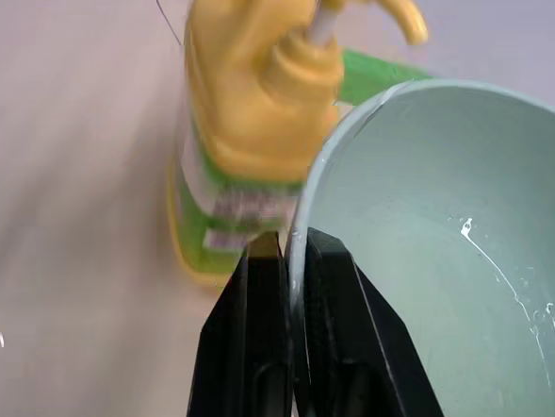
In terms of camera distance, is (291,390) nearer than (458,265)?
Yes

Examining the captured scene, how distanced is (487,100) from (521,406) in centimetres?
10.7

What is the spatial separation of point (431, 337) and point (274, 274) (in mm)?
87

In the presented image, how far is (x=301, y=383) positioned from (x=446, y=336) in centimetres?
8.6

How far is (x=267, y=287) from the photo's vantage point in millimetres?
67

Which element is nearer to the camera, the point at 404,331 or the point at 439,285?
the point at 404,331

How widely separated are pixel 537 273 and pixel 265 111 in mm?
128

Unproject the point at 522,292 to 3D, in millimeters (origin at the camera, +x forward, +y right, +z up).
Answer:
(147, 97, -33)

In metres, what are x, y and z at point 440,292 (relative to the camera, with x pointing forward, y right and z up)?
(0.137, 0.060, -0.031)

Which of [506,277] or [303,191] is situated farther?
[506,277]

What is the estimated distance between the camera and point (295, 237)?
0.248ft

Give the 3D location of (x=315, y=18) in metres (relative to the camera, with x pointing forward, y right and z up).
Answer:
(0.136, 0.014, 0.070)

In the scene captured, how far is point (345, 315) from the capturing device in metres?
0.06

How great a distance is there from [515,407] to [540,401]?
0.038 feet

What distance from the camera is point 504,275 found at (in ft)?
0.48

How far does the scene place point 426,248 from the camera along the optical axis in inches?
5.50

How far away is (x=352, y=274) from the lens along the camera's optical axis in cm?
7.0

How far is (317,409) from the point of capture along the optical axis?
0.06 metres

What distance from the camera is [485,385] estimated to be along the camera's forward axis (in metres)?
0.13

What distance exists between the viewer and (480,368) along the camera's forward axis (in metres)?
0.13

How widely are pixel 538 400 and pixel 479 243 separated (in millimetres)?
59
